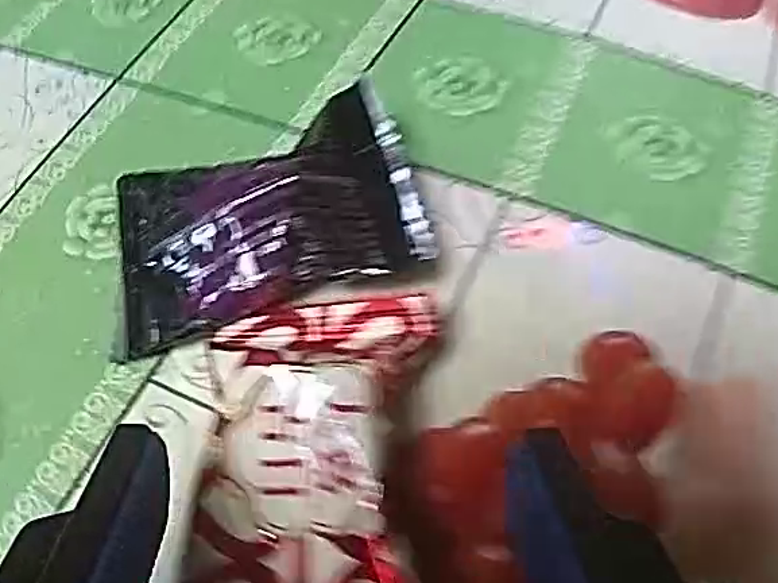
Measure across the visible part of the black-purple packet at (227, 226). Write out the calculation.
Physical size ≈ 6.2 cm
Edges: (121, 259), (411, 171)
Apparent size = √((411 - 121)² + (259 - 171)²) = 303 px
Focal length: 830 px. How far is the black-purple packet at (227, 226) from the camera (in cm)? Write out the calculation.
Depth = focal length · physical size / apparent size = 830 · 6.2 / 303 = 17.0 cm
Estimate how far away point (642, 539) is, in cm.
8.3
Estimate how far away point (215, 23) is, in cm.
22.1
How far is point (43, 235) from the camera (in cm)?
18.1
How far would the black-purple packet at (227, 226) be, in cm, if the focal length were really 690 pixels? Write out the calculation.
Depth = focal length · physical size / apparent size = 690 · 6.2 / 303 = 14.1 cm
